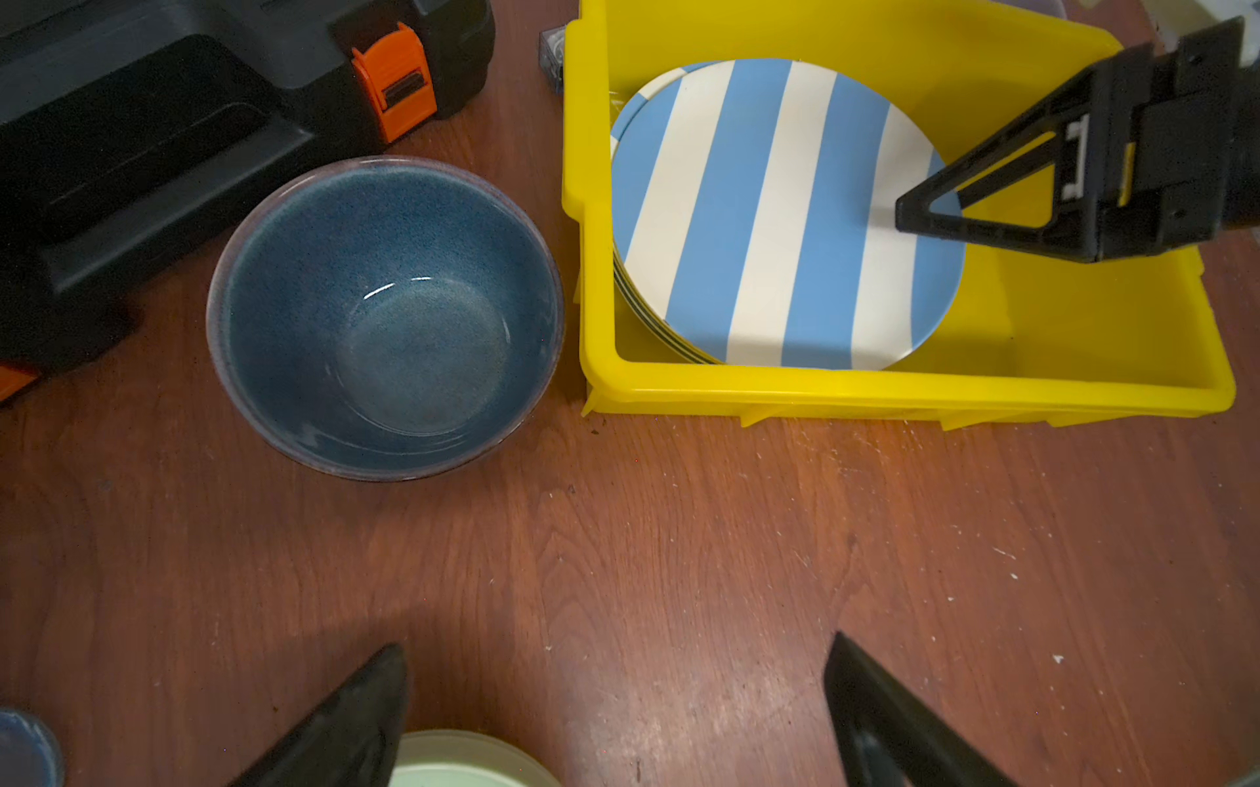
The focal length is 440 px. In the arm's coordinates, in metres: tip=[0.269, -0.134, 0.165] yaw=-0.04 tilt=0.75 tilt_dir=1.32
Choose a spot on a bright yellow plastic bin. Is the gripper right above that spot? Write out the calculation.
Bright yellow plastic bin: at (1060, 342)
Spot straight below the gripper: (559, 590)
Offset right in the image ≈ 0.350 m
Offset up in the image ≈ 0.149 m
Image right, in the arm's axes = (cos(yaw), sin(yaw)) = (cos(-0.04), sin(-0.04)) = (0.999, -0.040)
Image up, in the arm's axes = (-sin(yaw), cos(yaw)) = (0.040, 0.999)
Move = offset right * image right + offset up * image up = 0.350 * (0.999, -0.040) + 0.149 * (0.040, 0.999) = (0.356, 0.135) m
New position = tip + move = (0.269, -0.134) + (0.356, 0.135) = (0.625, 0.001) m
Distance to move = sqrt(0.356^2 + 0.135^2) = 0.381 m
Lined up (within 0.02 m)? 0.381 >= 0.02, so no
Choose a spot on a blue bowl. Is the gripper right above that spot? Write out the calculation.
Blue bowl: at (387, 307)
Spot straight below the gripper: (559, 590)
Offset right in the image ≈ -0.101 m
Offset up in the image ≈ 0.143 m
Image right, in the arm's axes = (cos(yaw), sin(yaw)) = (cos(-0.04), sin(-0.04)) = (0.999, -0.040)
Image up, in the arm's axes = (-sin(yaw), cos(yaw)) = (0.040, 0.999)
Move = offset right * image right + offset up * image up = -0.101 * (0.999, -0.040) + 0.143 * (0.040, 0.999) = (-0.095, 0.147) m
New position = tip + move = (0.269, -0.134) + (-0.095, 0.147) = (0.174, 0.013) m
Distance to move = sqrt((-0.095)^2 + 0.147^2) = 0.175 m
Lined up (within 0.02 m)? 0.175 >= 0.02, so no
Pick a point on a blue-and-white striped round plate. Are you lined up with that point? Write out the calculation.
Blue-and-white striped round plate: at (768, 162)
Spot straight below the gripper: (559, 590)
Offset right in the image ≈ 0.117 m
Offset up in the image ≈ 0.233 m
Image right, in the arm's axes = (cos(yaw), sin(yaw)) = (cos(-0.04), sin(-0.04)) = (0.999, -0.040)
Image up, in the arm's axes = (-sin(yaw), cos(yaw)) = (0.040, 0.999)
Move = offset right * image right + offset up * image up = 0.117 * (0.999, -0.040) + 0.233 * (0.040, 0.999) = (0.126, 0.228) m
New position = tip + move = (0.269, -0.134) + (0.126, 0.228) = (0.395, 0.094) m
Distance to move = sqrt(0.126^2 + 0.228^2) = 0.260 m
Lined up (within 0.02 m)? 0.260 >= 0.02, so no
